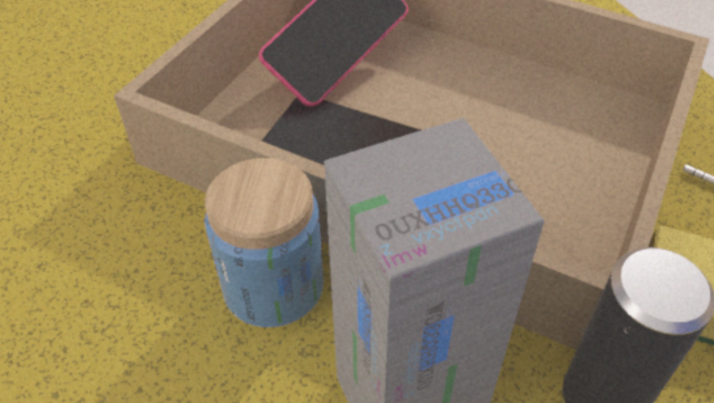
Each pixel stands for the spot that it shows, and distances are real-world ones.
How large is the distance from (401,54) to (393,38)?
27 millimetres

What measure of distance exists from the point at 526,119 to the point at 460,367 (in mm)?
326

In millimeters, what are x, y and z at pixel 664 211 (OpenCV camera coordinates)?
(252, 8, 562)

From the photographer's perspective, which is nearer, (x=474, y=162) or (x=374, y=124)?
(x=474, y=162)

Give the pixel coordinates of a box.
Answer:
(425,284)

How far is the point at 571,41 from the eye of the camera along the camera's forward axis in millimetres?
647

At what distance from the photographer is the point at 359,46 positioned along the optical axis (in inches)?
25.29

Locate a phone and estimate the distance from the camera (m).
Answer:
(333,33), 0.637 m

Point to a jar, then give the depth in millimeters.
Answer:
[265,241], 423 millimeters

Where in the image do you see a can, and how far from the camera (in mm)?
[636,339], 358 mm

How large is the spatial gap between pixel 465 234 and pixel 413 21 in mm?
482

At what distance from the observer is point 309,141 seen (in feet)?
1.971

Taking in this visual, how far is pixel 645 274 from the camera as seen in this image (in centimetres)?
36.1

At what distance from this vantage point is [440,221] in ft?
0.952

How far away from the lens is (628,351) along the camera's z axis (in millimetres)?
368

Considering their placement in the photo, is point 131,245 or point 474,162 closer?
point 474,162

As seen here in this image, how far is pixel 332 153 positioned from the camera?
1.941 ft

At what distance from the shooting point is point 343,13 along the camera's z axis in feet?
2.109

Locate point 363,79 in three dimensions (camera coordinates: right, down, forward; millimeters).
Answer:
(6, -118, 668)

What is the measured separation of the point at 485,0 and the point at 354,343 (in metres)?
0.410
